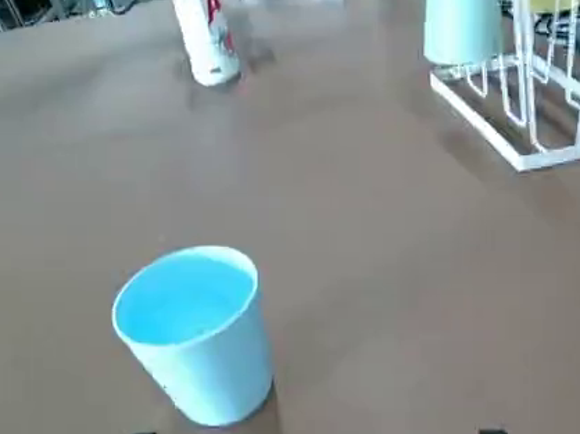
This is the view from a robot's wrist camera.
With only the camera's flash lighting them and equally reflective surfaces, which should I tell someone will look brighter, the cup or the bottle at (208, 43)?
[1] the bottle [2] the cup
[2]
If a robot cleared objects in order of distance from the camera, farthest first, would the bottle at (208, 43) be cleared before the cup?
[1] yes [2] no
[1]
